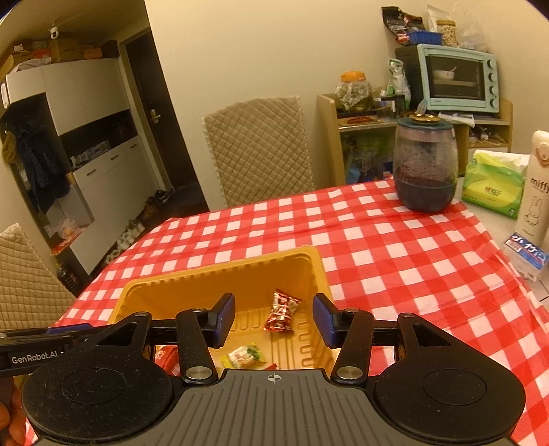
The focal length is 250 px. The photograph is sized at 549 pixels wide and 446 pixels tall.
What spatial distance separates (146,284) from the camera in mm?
319

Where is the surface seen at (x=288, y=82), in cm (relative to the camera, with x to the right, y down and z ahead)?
(6.9, -75.5, 108.9)

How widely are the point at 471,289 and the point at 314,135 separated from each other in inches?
44.56

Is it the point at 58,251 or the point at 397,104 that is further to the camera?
the point at 58,251

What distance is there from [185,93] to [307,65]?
64.0cm

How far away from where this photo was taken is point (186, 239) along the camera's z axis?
1.717ft

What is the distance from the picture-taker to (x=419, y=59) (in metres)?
0.723

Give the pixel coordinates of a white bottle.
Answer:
(535, 192)

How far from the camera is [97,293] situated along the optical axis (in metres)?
0.433

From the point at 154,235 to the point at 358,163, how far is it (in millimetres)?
985

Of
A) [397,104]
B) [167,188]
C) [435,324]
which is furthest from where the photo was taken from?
[167,188]

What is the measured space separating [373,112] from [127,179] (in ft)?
8.235

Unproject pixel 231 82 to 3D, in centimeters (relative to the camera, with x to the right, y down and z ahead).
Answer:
(-21.4, -77.2, 110.1)

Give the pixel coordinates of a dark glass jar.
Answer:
(425, 168)

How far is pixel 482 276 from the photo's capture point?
260mm

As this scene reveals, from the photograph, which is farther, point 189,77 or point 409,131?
point 189,77

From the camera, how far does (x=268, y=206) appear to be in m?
0.559

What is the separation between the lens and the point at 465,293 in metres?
0.252

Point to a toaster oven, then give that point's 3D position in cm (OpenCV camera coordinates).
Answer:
(456, 79), at (80.1, -69.1, 74.5)

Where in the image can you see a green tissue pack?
(492, 185)

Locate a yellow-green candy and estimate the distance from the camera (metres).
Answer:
[244,357], 0.255 metres

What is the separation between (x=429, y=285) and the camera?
11.19 inches

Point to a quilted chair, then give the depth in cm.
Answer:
[261, 151], 107.3 cm
